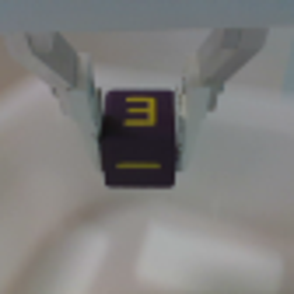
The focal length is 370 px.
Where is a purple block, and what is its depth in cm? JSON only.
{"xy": [141, 141], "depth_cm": 16.8}
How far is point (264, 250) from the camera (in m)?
0.244
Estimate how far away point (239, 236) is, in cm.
24.7
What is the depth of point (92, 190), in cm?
25.5
